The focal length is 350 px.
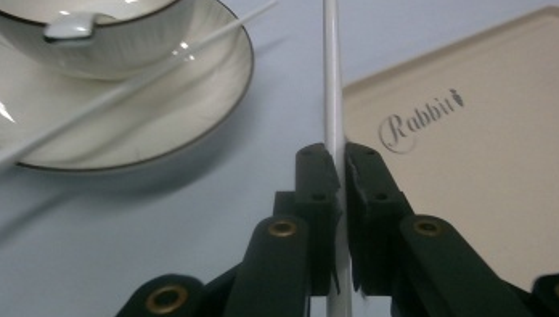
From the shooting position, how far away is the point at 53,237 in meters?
0.192

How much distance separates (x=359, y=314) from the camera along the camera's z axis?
188 millimetres

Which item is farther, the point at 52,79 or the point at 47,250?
the point at 52,79

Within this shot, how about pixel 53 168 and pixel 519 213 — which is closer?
pixel 53 168

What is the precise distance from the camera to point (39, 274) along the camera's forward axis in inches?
7.15

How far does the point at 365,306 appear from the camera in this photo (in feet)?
0.624

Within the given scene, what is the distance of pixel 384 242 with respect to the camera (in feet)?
0.253

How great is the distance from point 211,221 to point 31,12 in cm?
16.9

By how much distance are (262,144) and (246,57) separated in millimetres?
62

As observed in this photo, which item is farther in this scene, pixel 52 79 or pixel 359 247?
pixel 52 79

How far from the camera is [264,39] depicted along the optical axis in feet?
0.979

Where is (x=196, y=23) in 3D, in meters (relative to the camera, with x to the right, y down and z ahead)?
(-0.062, -0.103, 0.267)

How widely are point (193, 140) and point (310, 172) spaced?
12.3 cm

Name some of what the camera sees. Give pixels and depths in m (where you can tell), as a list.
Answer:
- spoon [74,26]: 0.154 m
- plate [171,111]: 0.237 m
- chopstick [331,71]

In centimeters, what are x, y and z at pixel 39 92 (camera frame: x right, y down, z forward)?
(-15.3, -4.2, 23.1)

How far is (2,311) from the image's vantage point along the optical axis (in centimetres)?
17.2

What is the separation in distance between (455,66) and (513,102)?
5.9 centimetres

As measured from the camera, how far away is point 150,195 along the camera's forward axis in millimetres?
211
